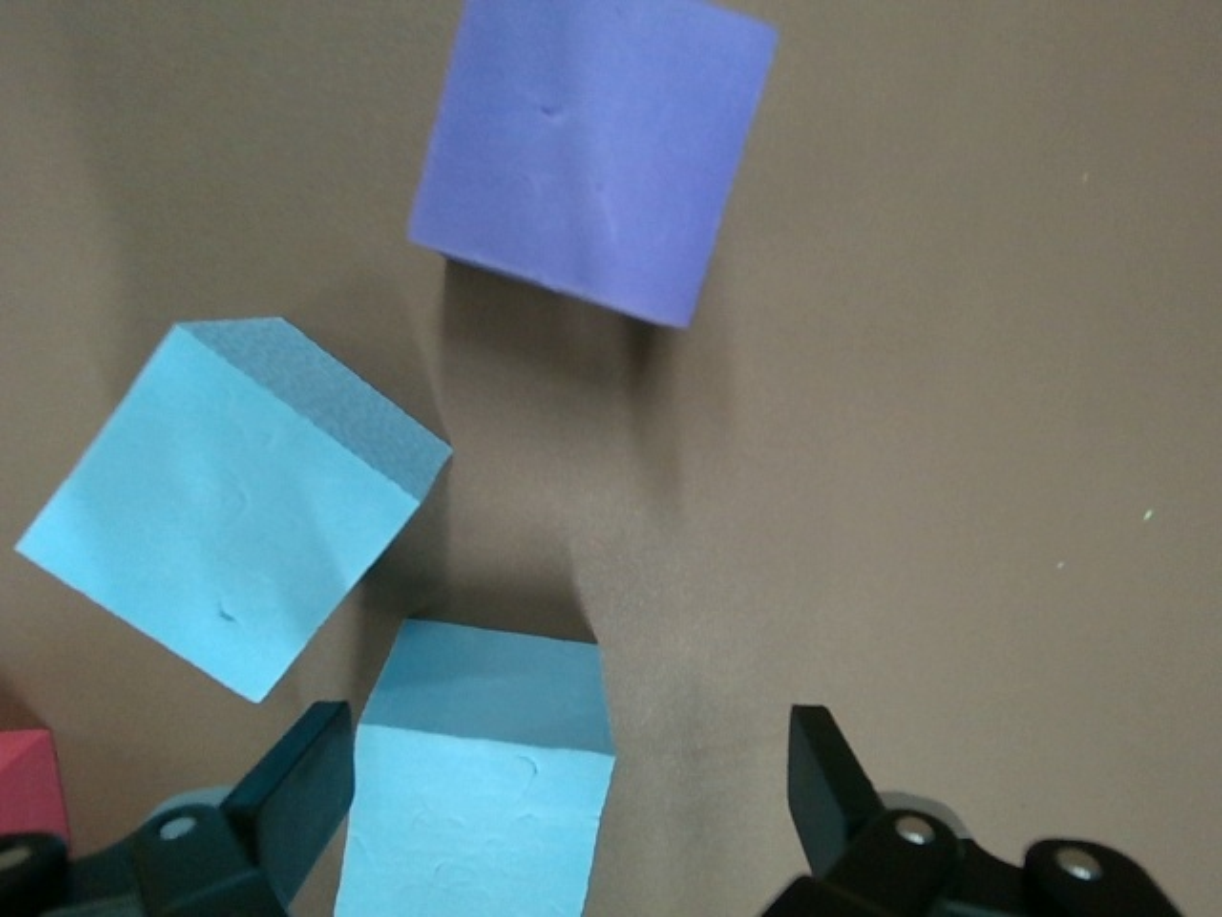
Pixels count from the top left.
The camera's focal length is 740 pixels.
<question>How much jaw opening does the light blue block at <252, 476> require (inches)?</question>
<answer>About 2.3 inches.</answer>
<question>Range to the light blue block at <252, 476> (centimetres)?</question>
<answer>Around 15.4 centimetres.</answer>
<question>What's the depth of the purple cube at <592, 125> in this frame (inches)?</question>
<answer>I'd estimate 5.7 inches.</answer>
